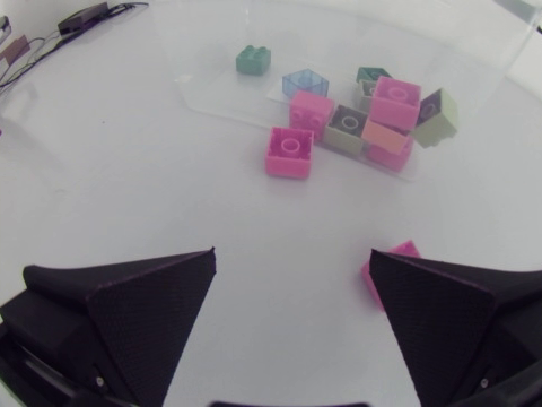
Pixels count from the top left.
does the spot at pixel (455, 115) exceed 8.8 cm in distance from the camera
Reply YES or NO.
YES
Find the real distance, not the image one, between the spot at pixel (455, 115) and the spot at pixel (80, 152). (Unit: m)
About 0.334 m, straight-line.
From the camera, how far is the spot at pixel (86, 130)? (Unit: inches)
I'd estimate 9.1 in.
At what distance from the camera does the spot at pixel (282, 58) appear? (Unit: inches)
The spot at pixel (282, 58) sits about 11.4 in away.
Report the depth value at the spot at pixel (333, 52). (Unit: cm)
The camera is 30.0 cm from the spot at pixel (333, 52).
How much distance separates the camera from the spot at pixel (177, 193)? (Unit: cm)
I'd estimate 18.4 cm.
